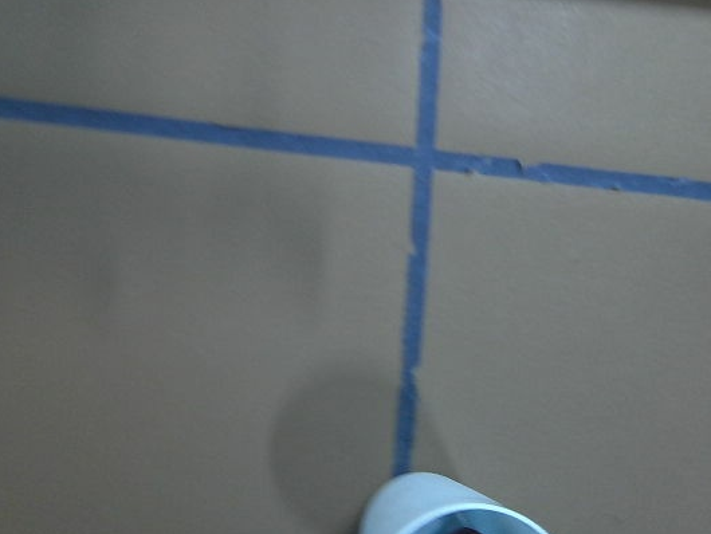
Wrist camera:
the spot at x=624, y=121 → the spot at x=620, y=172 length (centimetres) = 2.7
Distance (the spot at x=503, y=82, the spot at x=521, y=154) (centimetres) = 3.8
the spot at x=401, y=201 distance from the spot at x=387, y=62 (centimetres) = 7.0
